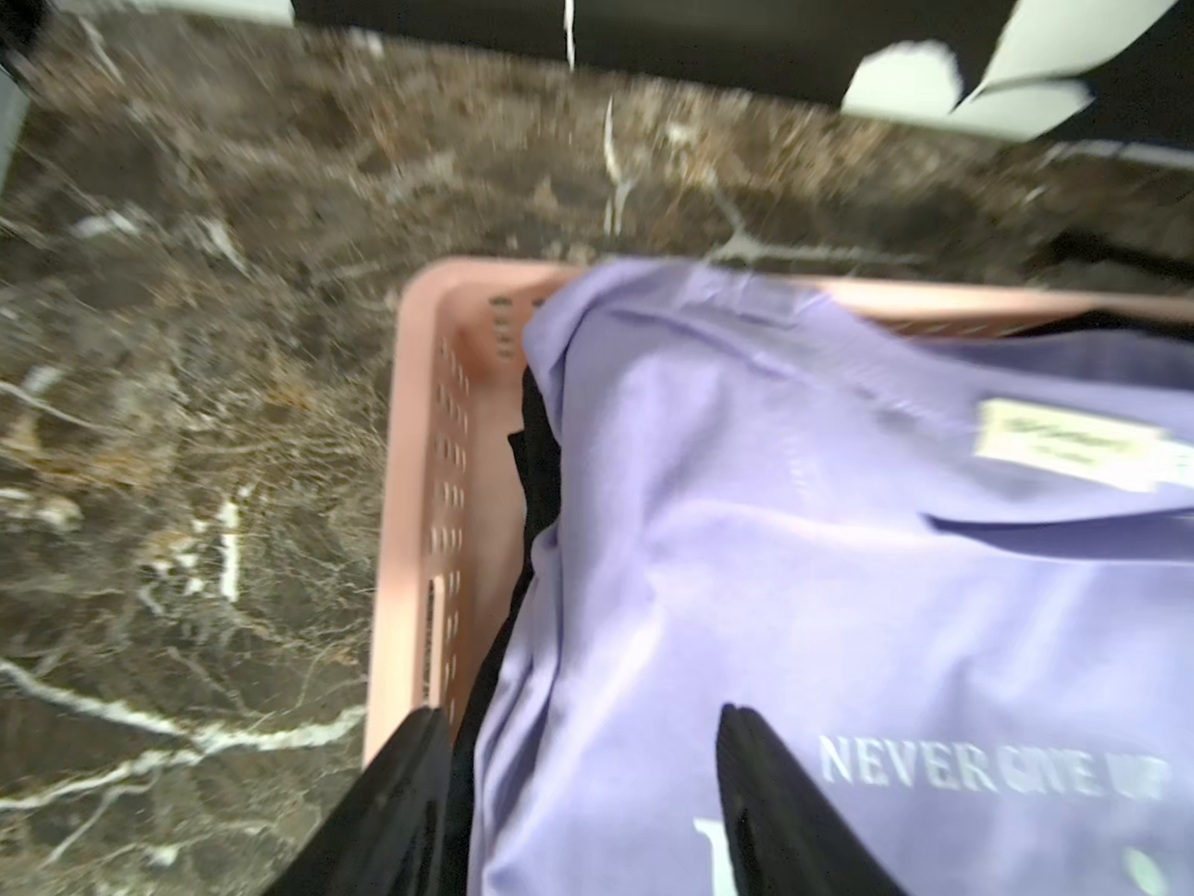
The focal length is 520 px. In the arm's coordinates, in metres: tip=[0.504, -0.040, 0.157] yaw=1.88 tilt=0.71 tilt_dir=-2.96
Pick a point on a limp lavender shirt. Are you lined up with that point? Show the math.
Limp lavender shirt: pixel (1027, 654)
Going straight down, the gripper lands at: (564, 673)
Error right in the picture ≈ 0.145 m
Error up in the picture ≈ 0.003 m
Picture right, in the arm's axes = (cos(yaw), sin(yaw)) = (cos(1.88), sin(1.88)) = (-0.304, 0.953)
Picture up, in the arm's axes = (-sin(yaw), cos(yaw)) = (-0.953, -0.304)
Move = error right × picture right + error up × picture up = 0.145 × (-0.304, 0.953) + 0.003 × (-0.953, -0.304) = (-0.047, 0.137) m
New position = tip + move = (0.504, -0.040) + (-0.047, 0.137) = (0.457, 0.097) m
Length of the move = √((-0.047)² + 0.137²) = 0.145 m
Lined up (within 0.02 m)? 0.145 ≥ 0.02, so no
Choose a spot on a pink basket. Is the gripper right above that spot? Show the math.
Pink basket: pixel (474, 353)
Going straight down, the gripper lands at: (564, 673)
Error right in the picture ≈ -0.035 m
Error up in the picture ≈ 0.109 m
Picture right, in the arm's axes = (cos(yaw), sin(yaw)) = (cos(1.88), sin(1.88)) = (-0.304, 0.953)
Picture up, in the arm's axes = (-sin(yaw), cos(yaw)) = (-0.953, -0.304)
Move = error right × picture right + error up × picture up = -0.035 × (-0.304, 0.953) + 0.109 × (-0.953, -0.304) = (-0.093, -0.066) m
New position = tip + move = (0.504, -0.040) + (-0.093, -0.066) = (0.411, -0.106) m
Length of the move = √((-0.093)² + (-0.066)²) = 0.114 m
Lined up (within 0.02 m)? 0.114 ≥ 0.02, so no
